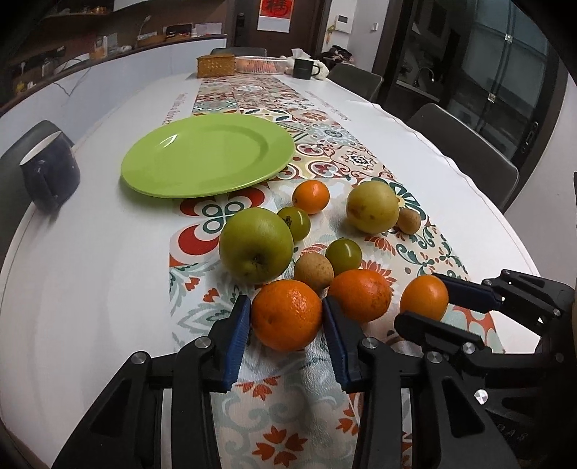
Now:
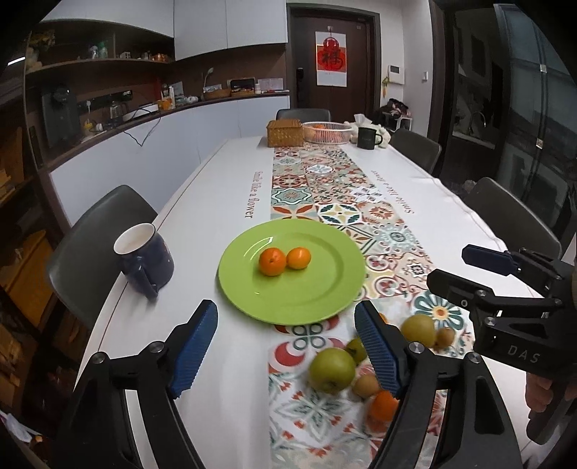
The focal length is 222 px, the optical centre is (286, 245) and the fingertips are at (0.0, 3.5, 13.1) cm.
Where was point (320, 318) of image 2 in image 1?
[238, 186]
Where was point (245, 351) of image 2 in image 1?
[141, 244]
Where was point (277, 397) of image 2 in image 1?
[182, 301]
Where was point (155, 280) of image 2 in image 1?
[58, 191]
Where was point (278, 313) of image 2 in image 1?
[185, 188]
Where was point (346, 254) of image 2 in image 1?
[271, 136]
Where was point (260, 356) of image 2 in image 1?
[159, 248]
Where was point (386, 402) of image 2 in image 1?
[348, 279]
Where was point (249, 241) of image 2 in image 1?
[161, 136]
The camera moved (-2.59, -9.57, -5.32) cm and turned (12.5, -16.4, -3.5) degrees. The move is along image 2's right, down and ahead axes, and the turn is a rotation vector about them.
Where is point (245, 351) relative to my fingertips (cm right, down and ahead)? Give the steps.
In image 1: (141, 244)
Lens distortion: too large to triangulate
Depth ~ 24.1 cm
Right of the camera ~ -4.9 cm
Down from the camera ~ 12.6 cm
From the fingertips = (right, down, depth) - fingertips = (-4.9, 12.6, 24.1) - (0.0, 3.5, 13.1) = (-4.9, 9.1, 11.0) cm
Between the fingers? no
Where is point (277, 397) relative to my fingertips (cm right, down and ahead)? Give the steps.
In image 1: (182, 301)
Lens distortion: too large to triangulate
Depth ~ 19.6 cm
Right of the camera ~ -0.9 cm
Down from the camera ~ 16.2 cm
From the fingertips = (right, down, depth) - fingertips = (-0.9, 16.2, 19.6) - (0.0, 3.5, 13.1) = (-0.9, 12.7, 6.5) cm
Between the fingers? no
